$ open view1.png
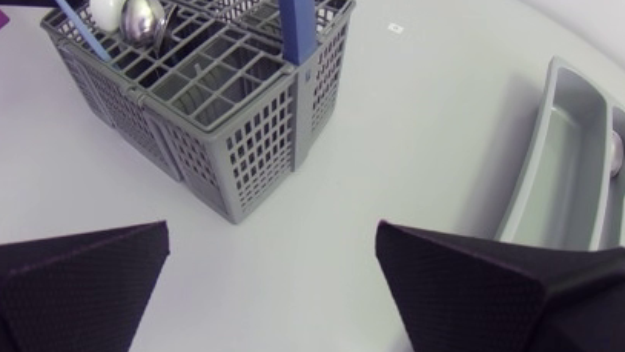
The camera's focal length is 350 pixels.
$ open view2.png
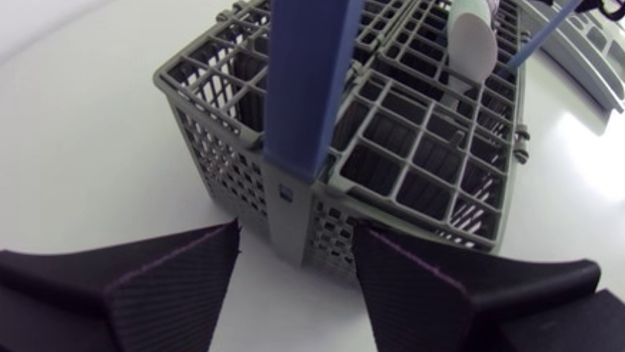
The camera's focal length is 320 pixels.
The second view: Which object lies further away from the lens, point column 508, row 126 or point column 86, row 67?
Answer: point column 86, row 67
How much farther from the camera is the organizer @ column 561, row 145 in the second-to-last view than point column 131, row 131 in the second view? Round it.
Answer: 7 centimetres
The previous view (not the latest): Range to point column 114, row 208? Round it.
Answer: 26 centimetres
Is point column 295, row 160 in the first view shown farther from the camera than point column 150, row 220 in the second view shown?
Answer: yes
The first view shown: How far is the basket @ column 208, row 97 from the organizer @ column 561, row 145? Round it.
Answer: 36 centimetres
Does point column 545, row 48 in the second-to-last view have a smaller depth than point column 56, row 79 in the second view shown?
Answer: no
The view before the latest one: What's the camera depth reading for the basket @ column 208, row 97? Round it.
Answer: 18 centimetres
